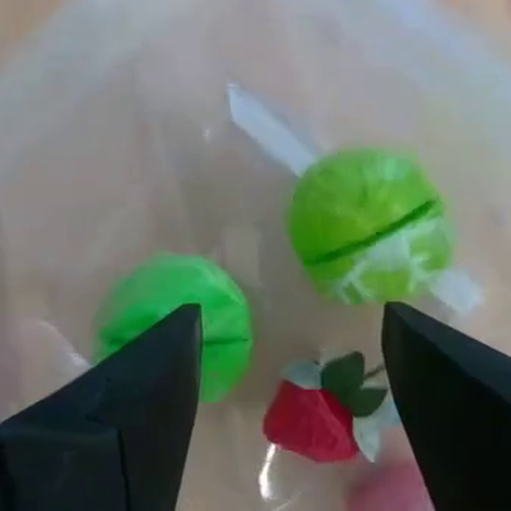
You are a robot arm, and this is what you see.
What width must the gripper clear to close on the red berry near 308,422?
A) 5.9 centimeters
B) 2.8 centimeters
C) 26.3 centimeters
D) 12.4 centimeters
B) 2.8 centimeters
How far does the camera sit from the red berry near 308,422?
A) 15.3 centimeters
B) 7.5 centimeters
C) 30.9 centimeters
A) 15.3 centimeters
